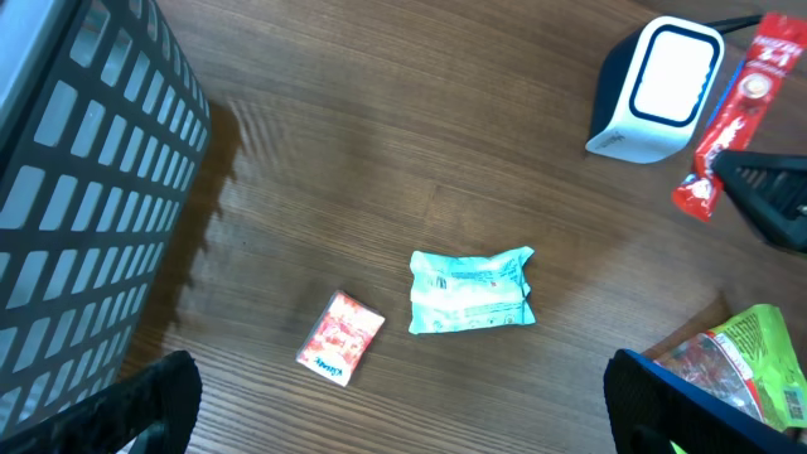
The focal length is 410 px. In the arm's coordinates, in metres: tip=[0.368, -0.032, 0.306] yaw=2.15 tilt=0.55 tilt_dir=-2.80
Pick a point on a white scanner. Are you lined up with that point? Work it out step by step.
White scanner: pixel (656, 76)
Spot straight below the gripper: (358, 284)
Offset right in the picture ≈ 0.273 m
Offset up in the picture ≈ 0.200 m
Picture right, in the arm's axes = (cos(yaw), sin(yaw)) = (cos(2.15), sin(2.15)) = (-0.547, 0.837)
Picture up, in the arm's axes = (-sin(yaw), cos(yaw)) = (-0.837, -0.547)
Move = offset right × picture right + offset up × picture up = 0.273 × (-0.547, 0.837) + 0.200 × (-0.837, -0.547) = (-0.317, 0.119) m
Target = tip + move = (0.368, -0.032) + (-0.317, 0.119) = (0.051, 0.087) m
Length of the move = √((-0.317)² + 0.119²) = 0.339 m
Lined up (within 0.02 m)? 0.339 ≥ 0.02, so no
